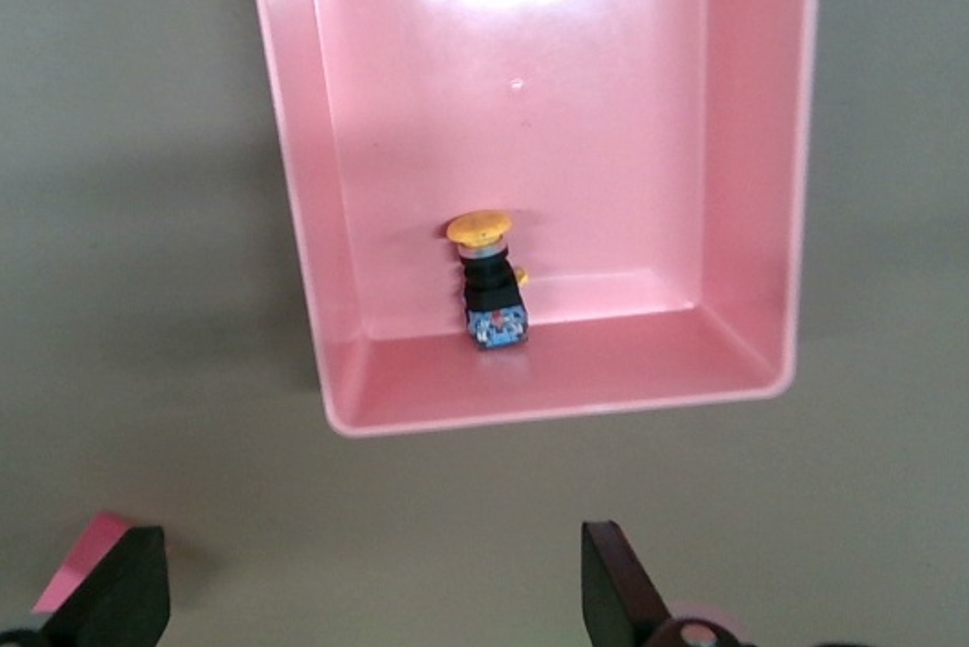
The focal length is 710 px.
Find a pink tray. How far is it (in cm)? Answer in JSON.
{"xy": [552, 30], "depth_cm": 39.7}
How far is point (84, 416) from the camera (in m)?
0.486
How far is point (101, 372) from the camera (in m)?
0.475
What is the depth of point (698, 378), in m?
0.382
